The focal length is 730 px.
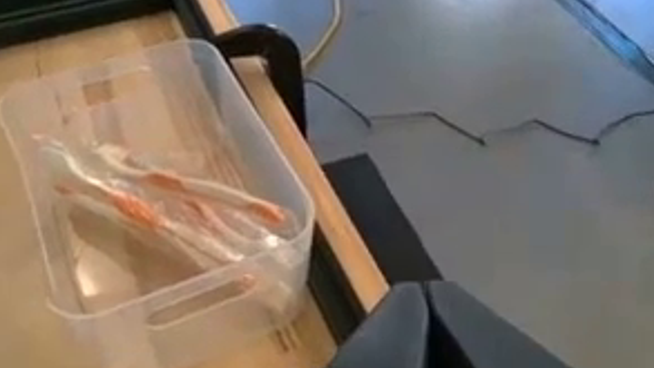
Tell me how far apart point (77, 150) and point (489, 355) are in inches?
17.32

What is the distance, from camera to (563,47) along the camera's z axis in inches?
82.74

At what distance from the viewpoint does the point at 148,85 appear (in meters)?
0.512

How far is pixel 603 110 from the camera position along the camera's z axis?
74.58 inches

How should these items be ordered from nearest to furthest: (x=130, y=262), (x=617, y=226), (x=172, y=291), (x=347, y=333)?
(x=172, y=291) → (x=347, y=333) → (x=130, y=262) → (x=617, y=226)

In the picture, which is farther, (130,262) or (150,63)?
(150,63)

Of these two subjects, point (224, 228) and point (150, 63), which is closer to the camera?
point (224, 228)

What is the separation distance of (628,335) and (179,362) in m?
1.228

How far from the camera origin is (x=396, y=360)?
0.251 feet

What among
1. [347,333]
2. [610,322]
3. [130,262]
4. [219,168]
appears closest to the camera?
[347,333]

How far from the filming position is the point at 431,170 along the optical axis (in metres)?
1.747

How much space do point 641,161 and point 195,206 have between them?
5.155ft

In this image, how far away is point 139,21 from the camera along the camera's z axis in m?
0.653

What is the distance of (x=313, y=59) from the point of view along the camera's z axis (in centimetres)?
208.1

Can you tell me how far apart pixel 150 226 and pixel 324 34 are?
1.794m

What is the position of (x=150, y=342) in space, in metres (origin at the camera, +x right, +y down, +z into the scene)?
(-0.089, 0.080, 0.371)

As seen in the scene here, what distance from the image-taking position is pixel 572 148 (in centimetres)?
179.0

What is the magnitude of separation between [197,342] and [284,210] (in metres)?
0.084

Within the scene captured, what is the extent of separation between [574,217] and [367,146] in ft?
1.741

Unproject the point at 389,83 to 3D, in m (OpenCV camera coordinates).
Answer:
(0.175, -0.278, 1.994)

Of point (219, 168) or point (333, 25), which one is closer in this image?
point (219, 168)

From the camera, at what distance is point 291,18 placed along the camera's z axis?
7.314ft

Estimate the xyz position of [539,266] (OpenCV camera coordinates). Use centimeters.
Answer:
(45.6, 17.7, 153.0)
